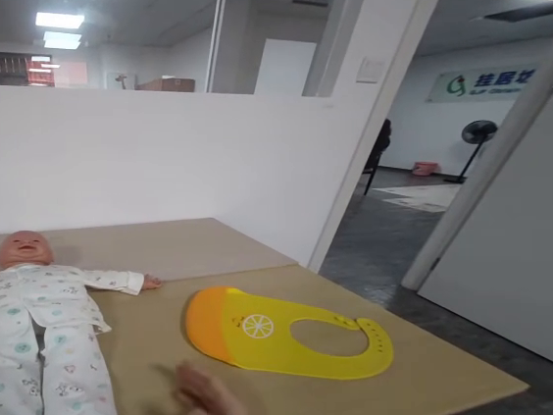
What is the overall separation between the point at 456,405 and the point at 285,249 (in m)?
1.00

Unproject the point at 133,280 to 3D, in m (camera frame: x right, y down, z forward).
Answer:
(-0.250, 0.183, 0.557)

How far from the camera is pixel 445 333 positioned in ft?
6.51

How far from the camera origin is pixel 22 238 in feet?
1.66

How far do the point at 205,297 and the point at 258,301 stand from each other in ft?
0.32

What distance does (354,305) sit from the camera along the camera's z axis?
27.25 inches

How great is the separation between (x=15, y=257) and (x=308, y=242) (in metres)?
1.19

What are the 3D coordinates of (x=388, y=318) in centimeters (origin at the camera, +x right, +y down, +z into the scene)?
(18.0, 26.3, 68.5)

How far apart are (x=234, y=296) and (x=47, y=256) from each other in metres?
0.38

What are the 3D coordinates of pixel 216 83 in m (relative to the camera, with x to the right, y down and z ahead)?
(-0.406, -1.143, 2.405)

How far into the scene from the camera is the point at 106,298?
0.52 meters

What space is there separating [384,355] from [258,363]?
0.19 metres

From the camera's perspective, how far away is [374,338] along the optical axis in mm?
604

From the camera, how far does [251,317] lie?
576mm

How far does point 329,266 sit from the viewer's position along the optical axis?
95.88 inches

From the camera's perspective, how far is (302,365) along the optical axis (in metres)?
0.49

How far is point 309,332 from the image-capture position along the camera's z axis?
1.889 feet
